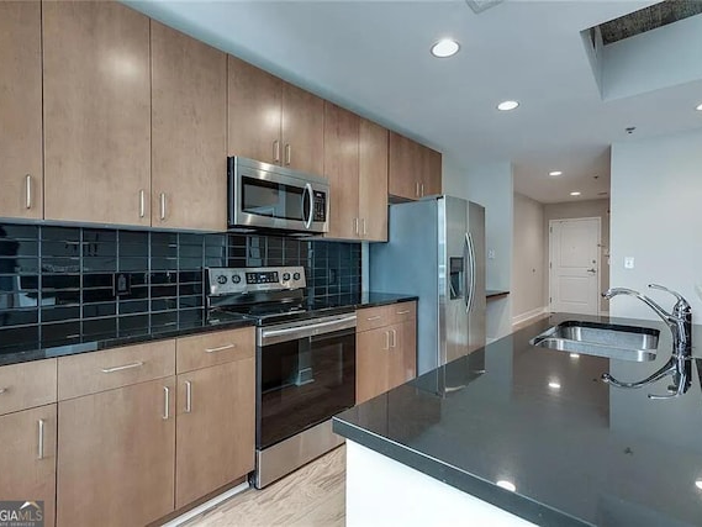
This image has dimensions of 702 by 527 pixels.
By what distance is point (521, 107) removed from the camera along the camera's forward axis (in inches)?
111

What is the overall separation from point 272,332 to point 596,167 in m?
4.62

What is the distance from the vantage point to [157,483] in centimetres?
163

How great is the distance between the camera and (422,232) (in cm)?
312

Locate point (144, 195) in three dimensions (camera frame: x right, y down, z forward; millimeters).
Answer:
(-966, -319, 1797)

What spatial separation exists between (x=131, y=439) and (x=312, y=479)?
100cm

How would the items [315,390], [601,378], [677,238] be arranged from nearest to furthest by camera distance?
[601,378], [315,390], [677,238]

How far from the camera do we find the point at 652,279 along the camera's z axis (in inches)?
138

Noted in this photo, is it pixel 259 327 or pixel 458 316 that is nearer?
pixel 259 327

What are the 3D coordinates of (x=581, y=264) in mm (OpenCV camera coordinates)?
(4532, 25, 7272)

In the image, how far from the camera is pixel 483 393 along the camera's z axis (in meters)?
0.94

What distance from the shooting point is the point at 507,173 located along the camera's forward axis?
15.0ft

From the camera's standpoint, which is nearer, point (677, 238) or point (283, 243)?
point (283, 243)

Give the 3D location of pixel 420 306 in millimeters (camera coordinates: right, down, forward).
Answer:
(585, 363, 3152)

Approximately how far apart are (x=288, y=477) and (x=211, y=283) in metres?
1.19

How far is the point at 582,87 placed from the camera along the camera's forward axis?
245cm

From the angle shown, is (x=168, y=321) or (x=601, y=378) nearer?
(x=601, y=378)

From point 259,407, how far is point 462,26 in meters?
2.17

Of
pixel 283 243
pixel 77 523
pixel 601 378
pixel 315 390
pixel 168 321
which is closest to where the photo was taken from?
pixel 601 378

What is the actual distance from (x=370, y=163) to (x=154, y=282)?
1.84 meters

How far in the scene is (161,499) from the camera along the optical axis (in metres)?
1.64

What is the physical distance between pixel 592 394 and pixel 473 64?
6.40 ft

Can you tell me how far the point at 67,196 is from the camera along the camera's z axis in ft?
5.14
